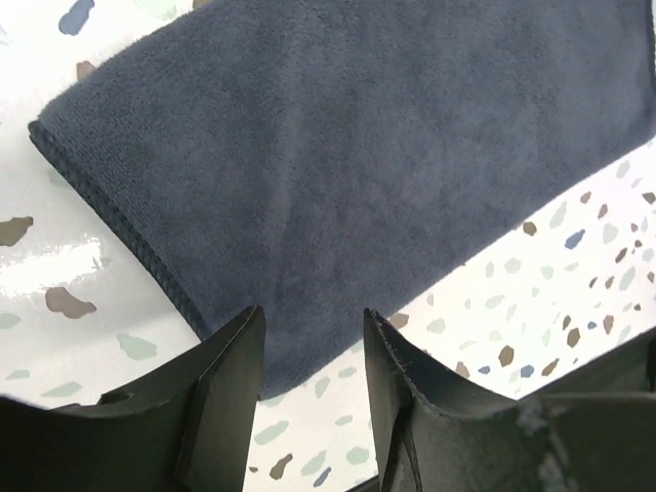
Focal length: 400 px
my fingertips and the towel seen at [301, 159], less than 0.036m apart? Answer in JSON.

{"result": false}

